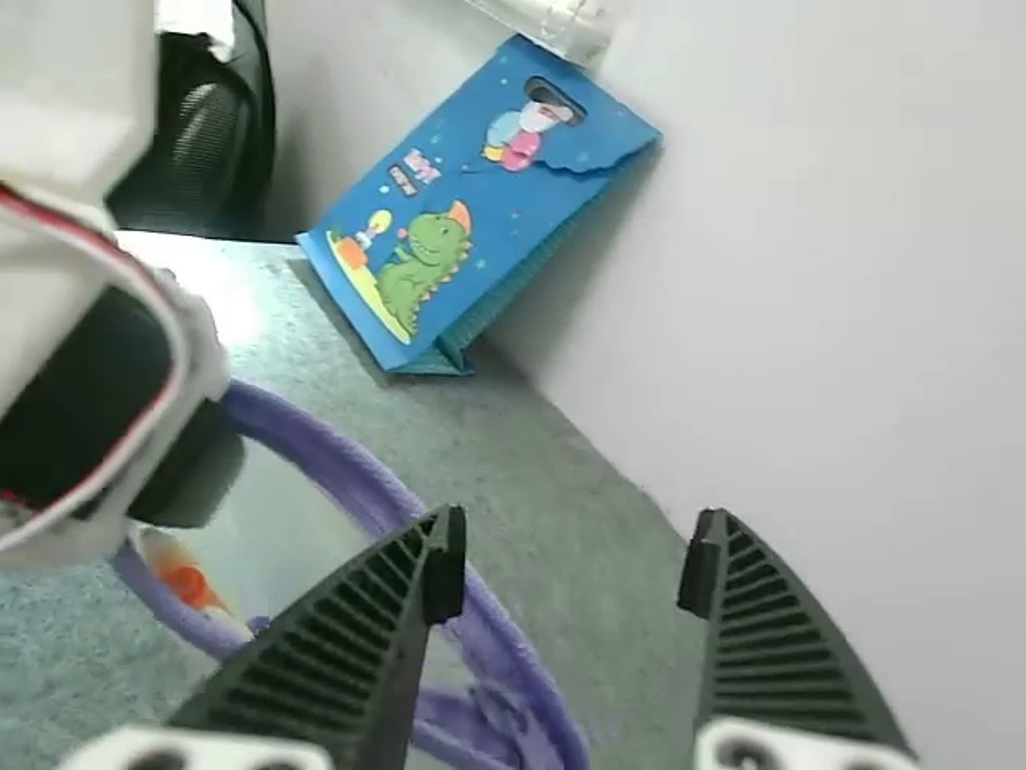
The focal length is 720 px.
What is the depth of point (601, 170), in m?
0.506
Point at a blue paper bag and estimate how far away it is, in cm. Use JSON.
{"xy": [481, 207], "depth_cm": 52.9}
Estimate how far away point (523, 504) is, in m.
0.453
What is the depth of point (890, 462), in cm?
41.8
